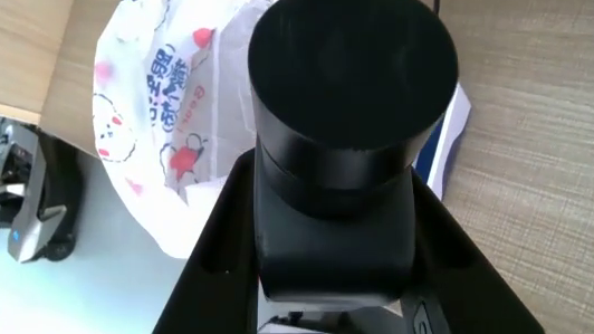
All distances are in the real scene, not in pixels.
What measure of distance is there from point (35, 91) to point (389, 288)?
79.4cm

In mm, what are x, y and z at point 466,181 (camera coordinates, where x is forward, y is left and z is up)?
(303, -139, -12)

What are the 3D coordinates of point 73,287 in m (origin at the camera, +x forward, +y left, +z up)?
(1.751, 1.112, -0.600)

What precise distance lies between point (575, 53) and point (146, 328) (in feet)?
5.34

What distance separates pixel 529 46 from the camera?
0.29m

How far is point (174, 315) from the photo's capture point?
0.07 metres

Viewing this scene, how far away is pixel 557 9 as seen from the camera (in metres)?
0.28

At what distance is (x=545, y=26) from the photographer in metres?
0.28

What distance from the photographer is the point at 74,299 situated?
1736 mm

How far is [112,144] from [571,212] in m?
0.41

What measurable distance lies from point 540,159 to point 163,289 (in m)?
1.44

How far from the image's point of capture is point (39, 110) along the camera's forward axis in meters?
0.68

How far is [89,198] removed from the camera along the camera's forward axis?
1715 millimetres

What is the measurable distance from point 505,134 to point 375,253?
10.27 inches

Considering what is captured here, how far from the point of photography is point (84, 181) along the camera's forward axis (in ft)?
5.75

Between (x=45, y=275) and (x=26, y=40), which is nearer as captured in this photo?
(x=26, y=40)

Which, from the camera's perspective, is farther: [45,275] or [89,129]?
[45,275]

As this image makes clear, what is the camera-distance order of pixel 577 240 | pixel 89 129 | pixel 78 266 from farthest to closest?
1. pixel 78 266
2. pixel 89 129
3. pixel 577 240

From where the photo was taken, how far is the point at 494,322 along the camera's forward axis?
0.07 metres

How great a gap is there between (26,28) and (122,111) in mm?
405

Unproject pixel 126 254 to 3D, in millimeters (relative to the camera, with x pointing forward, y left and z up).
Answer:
(1551, 741, -380)

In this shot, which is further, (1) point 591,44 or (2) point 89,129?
(2) point 89,129

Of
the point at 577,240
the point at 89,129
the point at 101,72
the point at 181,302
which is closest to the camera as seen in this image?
the point at 181,302
